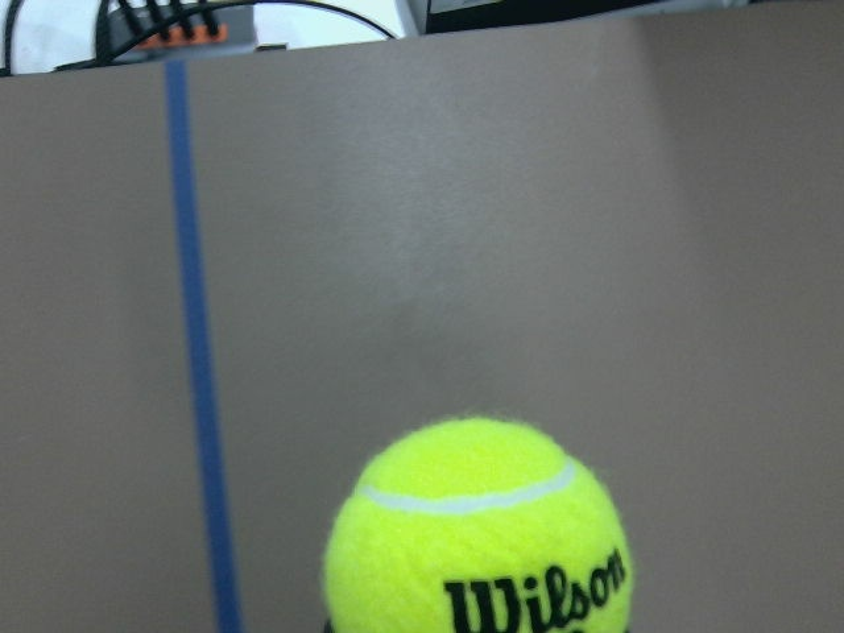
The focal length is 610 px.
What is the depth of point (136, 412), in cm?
22.7
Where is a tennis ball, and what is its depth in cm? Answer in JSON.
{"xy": [472, 528], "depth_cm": 11.5}
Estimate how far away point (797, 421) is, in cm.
24.3
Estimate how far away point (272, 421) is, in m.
0.230
